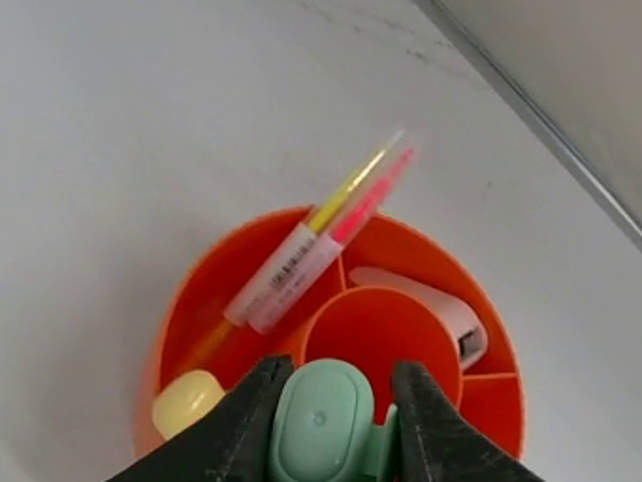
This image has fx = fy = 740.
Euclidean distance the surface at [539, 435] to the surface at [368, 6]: 28.7 centimeters
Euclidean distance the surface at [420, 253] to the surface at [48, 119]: 19.6 centimeters
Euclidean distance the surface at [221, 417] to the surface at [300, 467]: 1.4 centimeters
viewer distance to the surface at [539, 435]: 40.1 centimeters
